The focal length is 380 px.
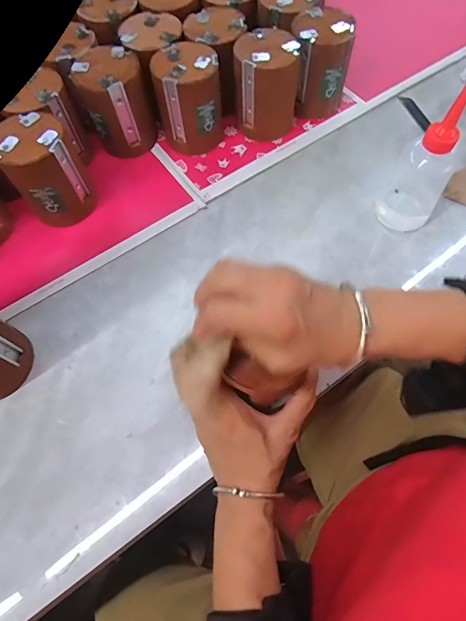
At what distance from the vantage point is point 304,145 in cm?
50.8

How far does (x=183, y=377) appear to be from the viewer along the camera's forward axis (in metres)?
0.280

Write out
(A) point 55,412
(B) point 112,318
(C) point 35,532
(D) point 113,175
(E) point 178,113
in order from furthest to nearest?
(D) point 113,175 > (E) point 178,113 > (B) point 112,318 > (A) point 55,412 > (C) point 35,532

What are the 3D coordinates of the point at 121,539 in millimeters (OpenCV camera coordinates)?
(-95, 194, 321)

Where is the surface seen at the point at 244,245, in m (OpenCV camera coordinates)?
(0.013, -0.077, 0.449)

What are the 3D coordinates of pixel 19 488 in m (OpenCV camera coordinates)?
(-0.195, 0.163, 0.346)

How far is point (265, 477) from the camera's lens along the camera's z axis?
0.964ft

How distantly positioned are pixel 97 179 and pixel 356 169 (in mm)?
344

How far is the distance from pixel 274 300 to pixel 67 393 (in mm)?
257

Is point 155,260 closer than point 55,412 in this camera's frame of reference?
No

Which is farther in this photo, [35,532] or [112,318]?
[112,318]

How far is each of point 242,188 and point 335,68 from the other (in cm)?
18.4

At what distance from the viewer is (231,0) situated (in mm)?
484

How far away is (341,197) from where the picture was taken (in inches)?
18.76

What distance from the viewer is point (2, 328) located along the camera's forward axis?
1.150 ft

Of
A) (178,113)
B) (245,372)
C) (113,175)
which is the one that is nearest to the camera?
(245,372)

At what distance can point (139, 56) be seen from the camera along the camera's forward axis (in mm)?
446

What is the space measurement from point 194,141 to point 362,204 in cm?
22.7

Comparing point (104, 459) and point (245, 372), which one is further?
point (104, 459)

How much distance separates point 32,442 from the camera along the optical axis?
1.176ft

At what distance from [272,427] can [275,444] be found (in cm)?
1.3

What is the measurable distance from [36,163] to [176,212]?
6.06 inches

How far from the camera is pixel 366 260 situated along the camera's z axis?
434 millimetres
